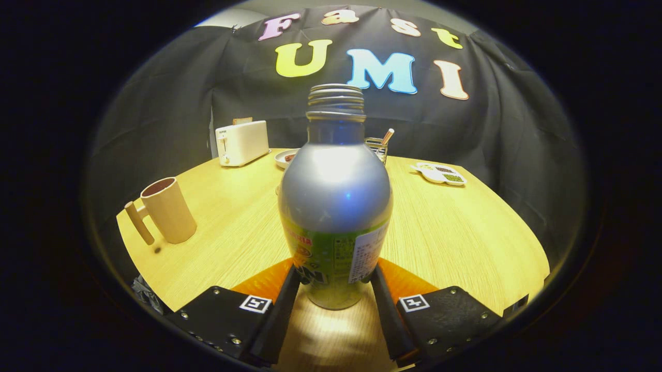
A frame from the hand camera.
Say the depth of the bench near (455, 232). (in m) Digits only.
0.212
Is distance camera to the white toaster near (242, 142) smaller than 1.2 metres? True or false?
True.
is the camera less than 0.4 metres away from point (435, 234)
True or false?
True.
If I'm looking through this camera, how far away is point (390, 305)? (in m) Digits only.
0.070
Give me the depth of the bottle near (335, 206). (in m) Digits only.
0.069
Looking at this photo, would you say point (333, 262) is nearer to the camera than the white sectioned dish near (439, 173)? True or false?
True.
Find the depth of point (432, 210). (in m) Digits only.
0.280
